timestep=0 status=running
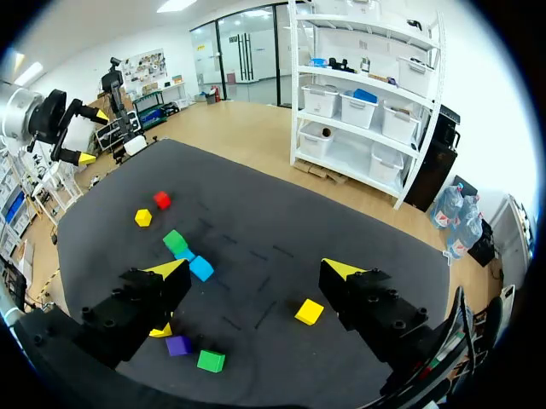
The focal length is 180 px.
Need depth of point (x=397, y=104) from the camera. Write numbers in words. Three feet
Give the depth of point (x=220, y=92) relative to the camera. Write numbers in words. Eleven feet
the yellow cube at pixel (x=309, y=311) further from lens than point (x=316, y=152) No
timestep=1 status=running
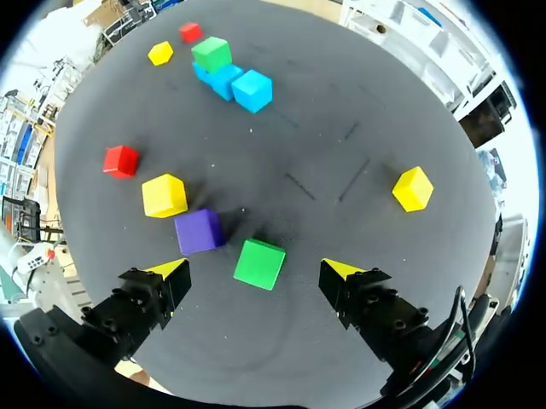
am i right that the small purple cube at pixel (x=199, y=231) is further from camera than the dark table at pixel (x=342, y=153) No
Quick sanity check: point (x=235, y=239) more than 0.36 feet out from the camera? Yes
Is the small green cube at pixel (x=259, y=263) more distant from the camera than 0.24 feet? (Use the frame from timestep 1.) Yes
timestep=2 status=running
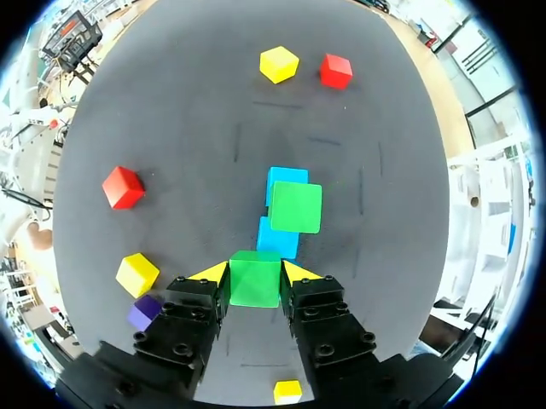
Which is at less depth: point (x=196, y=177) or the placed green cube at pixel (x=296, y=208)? The placed green cube at pixel (x=296, y=208)
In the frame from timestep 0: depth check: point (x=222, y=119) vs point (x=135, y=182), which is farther Point (x=222, y=119)
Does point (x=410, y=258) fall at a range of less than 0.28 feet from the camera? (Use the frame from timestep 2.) No
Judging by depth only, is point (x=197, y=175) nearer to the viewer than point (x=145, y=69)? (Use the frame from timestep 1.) Yes
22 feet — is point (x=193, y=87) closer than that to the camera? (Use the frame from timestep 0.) Yes
